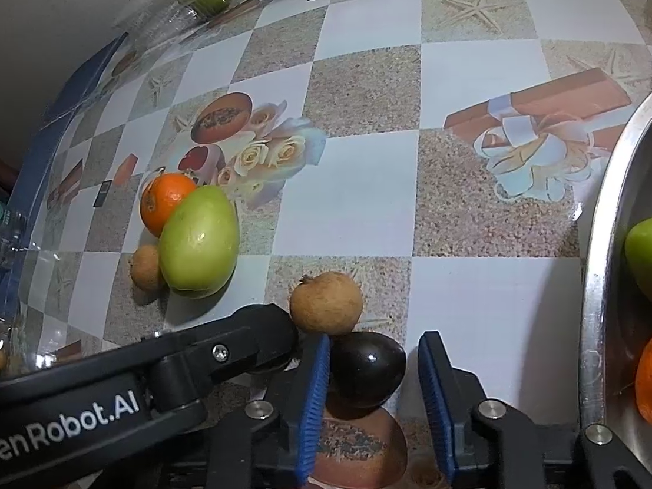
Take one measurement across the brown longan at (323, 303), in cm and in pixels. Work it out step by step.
Physical size ≈ 2.8 cm
Edges: (288, 303), (364, 303)
Size in the image = 364 − 288 = 76 px
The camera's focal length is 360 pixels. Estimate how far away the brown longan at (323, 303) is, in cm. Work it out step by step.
Depth = focal length × physical size / size in the image = 360 × 2.8 / 76 = 13.3 cm
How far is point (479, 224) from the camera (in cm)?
14.0
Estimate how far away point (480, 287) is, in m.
0.132
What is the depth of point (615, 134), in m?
0.130
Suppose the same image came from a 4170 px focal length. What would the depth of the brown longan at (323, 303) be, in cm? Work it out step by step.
Depth = focal length × physical size / size in the image = 4170 × 2.8 / 76 = 153.6 cm
